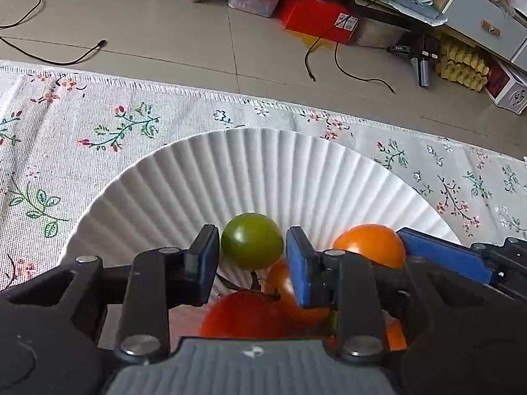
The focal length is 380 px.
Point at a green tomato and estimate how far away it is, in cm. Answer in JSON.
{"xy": [251, 237], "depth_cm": 15.1}
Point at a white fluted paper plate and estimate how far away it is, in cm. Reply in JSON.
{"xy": [310, 182], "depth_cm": 19.9}
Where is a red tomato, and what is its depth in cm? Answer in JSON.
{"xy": [240, 315], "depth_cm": 12.9}
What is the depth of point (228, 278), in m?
0.17
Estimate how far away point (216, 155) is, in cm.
18.1
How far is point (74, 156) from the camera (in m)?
0.19
